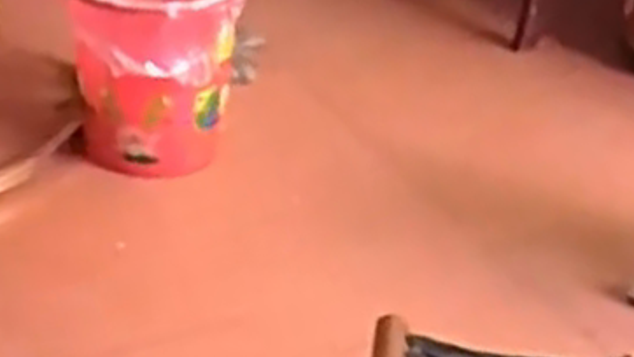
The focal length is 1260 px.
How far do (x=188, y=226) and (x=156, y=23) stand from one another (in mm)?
252

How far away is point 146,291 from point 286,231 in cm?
20.1

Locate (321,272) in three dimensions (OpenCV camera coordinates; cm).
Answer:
(0.5, 11.1, 148.7)

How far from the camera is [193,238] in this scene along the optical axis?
1540 millimetres

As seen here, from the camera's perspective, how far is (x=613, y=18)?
7.331ft

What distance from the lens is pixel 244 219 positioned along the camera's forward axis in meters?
1.575

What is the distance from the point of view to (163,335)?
1404mm

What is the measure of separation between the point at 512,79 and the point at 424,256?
568mm

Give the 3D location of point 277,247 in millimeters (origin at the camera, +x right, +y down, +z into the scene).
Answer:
(-48, 85, 1530)

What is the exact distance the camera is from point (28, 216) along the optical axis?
1.568 metres

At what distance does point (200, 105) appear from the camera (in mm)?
1605

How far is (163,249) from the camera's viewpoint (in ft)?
4.999

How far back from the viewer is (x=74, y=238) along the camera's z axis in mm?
1530

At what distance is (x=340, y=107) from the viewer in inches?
74.42

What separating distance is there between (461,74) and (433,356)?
3.704 ft

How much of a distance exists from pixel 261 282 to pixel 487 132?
513 mm

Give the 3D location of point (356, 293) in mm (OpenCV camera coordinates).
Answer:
(46, 134, 1466)

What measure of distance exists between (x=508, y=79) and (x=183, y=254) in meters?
0.732
